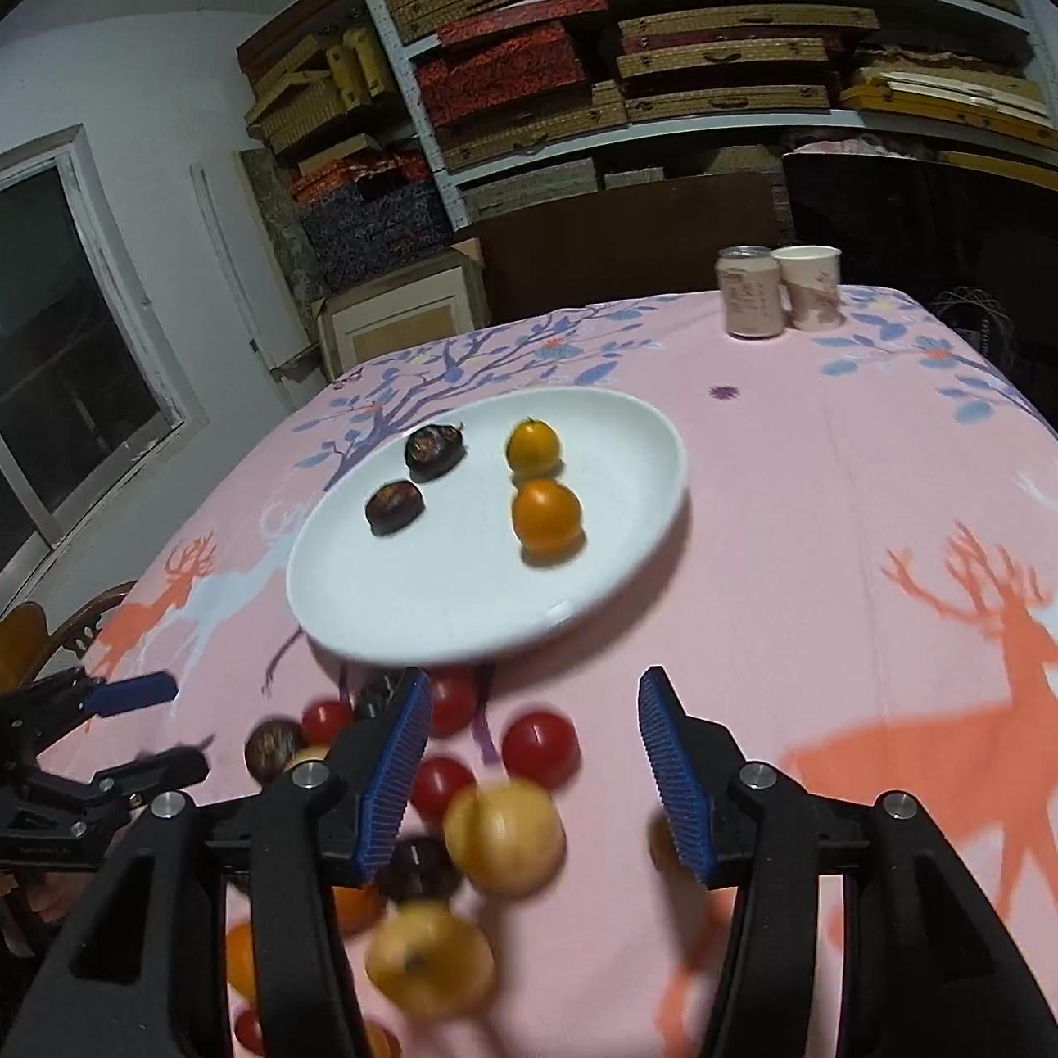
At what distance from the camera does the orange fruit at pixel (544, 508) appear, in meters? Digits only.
0.262
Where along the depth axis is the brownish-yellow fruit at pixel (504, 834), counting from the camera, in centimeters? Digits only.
14.4
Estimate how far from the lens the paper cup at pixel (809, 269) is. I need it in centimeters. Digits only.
38.5
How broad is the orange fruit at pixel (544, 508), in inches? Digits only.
1.4
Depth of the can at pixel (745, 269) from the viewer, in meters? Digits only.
0.402
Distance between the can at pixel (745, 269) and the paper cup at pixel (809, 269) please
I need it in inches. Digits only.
2.7
